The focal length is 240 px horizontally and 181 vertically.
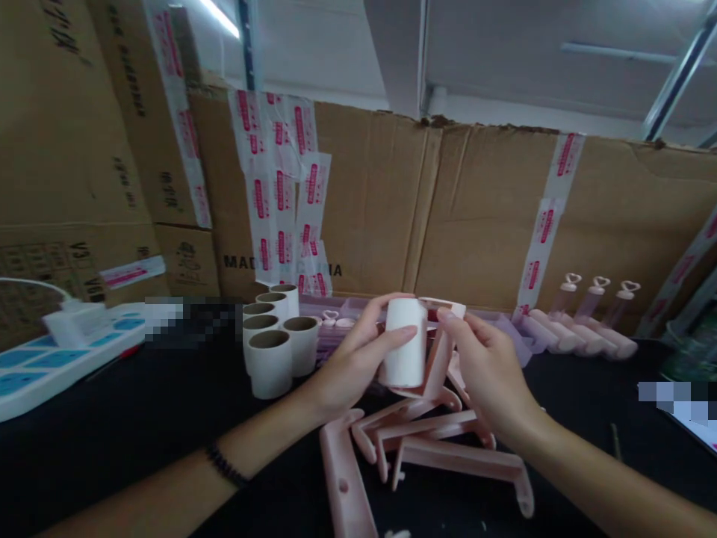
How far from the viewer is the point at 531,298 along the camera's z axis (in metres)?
0.47

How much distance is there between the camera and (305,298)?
22.39 inches

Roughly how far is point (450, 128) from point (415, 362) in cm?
45.6

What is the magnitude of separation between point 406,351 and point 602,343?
0.44 metres

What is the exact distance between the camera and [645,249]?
1.232 ft

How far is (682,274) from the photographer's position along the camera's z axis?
38.0 cm

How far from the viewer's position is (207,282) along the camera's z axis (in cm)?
59.0

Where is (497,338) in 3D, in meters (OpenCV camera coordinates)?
(0.125, 0.085, 0.197)

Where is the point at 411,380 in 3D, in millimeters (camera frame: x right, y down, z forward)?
(47, 132, 209)

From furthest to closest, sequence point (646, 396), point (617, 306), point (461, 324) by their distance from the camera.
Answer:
point (617, 306), point (646, 396), point (461, 324)

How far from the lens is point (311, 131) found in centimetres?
42.0

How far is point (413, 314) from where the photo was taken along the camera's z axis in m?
0.23

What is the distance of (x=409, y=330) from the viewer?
215mm

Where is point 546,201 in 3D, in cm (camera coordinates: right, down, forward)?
(34.6, -16.8, 38.7)

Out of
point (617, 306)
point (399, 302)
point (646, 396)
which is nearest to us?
point (399, 302)

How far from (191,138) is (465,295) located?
0.59 metres

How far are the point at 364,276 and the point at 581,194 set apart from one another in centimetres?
46.0

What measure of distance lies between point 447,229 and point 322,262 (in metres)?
0.26

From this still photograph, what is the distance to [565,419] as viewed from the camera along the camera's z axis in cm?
50.1

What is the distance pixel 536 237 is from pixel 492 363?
1.278 ft

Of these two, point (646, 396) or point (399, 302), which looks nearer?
point (399, 302)

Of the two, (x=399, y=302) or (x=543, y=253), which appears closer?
(x=399, y=302)
